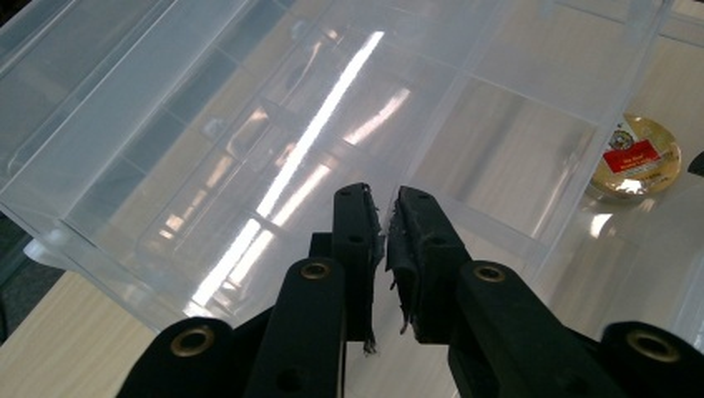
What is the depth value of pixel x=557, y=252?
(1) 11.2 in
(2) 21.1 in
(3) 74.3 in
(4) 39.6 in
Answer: 1
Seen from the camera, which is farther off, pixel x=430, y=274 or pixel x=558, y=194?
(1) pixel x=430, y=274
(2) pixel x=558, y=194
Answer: 2
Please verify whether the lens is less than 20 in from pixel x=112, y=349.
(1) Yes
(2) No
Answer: 1
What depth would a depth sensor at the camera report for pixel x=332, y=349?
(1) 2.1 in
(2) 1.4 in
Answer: 1
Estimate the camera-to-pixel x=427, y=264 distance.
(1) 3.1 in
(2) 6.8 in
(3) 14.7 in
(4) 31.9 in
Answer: 1
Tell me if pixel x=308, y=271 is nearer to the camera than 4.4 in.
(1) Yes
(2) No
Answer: 1
